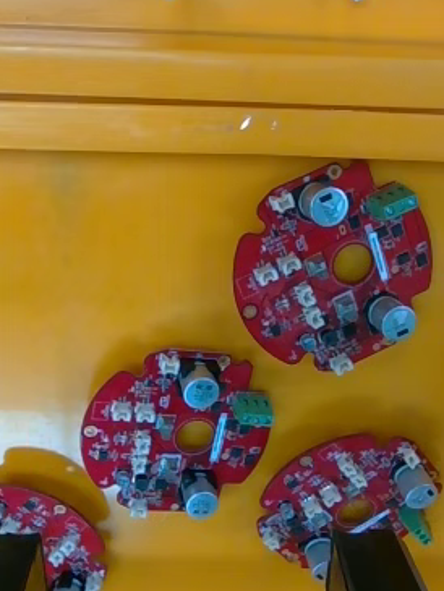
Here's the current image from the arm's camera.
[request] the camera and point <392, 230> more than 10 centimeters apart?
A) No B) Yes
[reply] B) Yes
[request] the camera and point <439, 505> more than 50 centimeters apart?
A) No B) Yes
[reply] A) No
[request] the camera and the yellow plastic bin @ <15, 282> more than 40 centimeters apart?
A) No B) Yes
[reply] A) No
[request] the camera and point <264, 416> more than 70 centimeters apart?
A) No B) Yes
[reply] A) No
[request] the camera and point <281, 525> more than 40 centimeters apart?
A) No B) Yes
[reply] A) No
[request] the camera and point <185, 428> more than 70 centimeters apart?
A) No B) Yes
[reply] A) No
